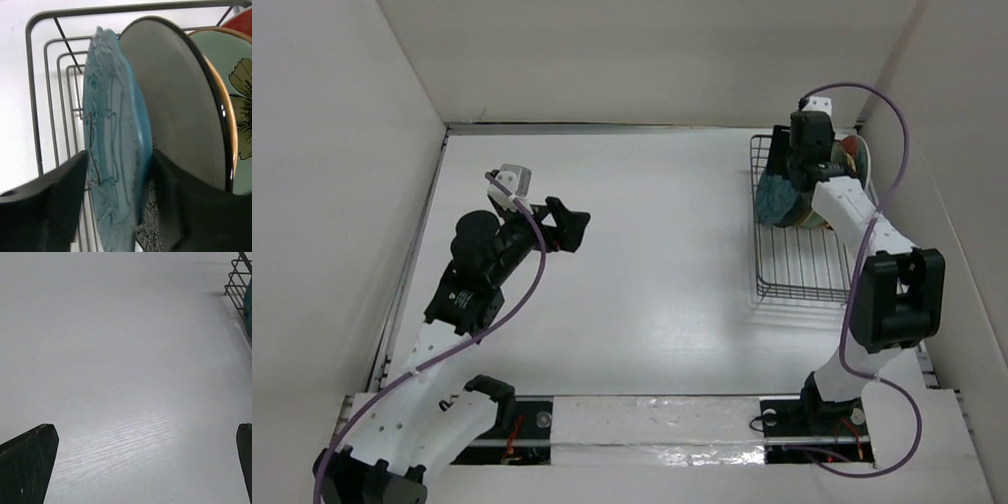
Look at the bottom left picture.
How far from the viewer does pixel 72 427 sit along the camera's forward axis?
42.7 cm

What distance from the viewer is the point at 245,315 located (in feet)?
2.044

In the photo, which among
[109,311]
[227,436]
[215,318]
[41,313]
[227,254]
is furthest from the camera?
[227,254]

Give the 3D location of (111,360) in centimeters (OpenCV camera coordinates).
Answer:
(-2.2, -2.7, 50.1)

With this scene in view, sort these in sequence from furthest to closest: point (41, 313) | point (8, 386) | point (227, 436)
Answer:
1. point (41, 313)
2. point (227, 436)
3. point (8, 386)

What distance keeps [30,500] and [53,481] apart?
0.280 m

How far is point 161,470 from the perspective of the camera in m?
0.425

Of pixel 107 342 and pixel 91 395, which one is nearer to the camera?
pixel 91 395

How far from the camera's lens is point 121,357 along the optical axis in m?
0.508

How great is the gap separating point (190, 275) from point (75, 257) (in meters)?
0.233

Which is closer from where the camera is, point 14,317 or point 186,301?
point 14,317

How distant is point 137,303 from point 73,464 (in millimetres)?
313

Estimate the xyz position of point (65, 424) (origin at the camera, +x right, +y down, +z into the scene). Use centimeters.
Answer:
(-7.8, 6.1, 42.7)

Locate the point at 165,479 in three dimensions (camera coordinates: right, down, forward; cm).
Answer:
(5.3, 13.6, 41.9)

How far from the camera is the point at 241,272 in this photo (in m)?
0.690

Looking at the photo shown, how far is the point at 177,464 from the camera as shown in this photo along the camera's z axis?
0.435 metres

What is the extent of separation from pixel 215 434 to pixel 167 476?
10.8 centimetres

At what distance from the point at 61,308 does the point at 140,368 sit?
0.159 meters

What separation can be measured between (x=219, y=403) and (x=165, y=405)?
0.097 metres

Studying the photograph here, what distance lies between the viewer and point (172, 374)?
514mm

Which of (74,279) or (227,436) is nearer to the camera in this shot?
(227,436)

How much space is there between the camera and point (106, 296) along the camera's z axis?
0.571 meters

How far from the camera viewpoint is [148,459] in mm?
429
